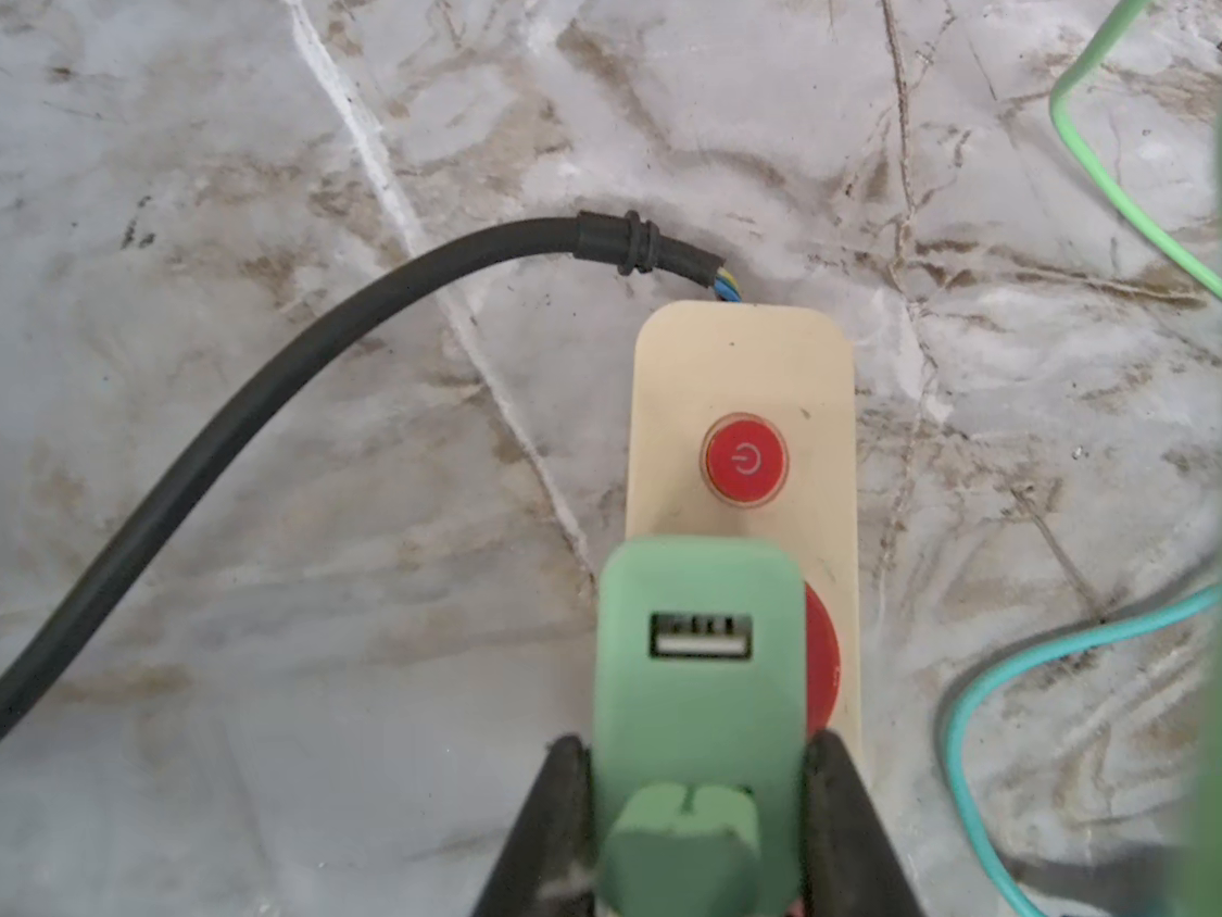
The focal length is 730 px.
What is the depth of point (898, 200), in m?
0.187
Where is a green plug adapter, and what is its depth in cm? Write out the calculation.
Position in the image: (697, 649)
Opposite edges: (591, 758), (800, 763)
Apparent size = sqrt((800 - 591)^2 + (763 - 758)^2) = 209 px
True size: about 2.5 cm
Depth = focal length * true size / apparent size = 730 * 2.5 / 209 = 8.7 cm
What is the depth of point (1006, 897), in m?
0.147
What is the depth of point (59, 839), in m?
0.142
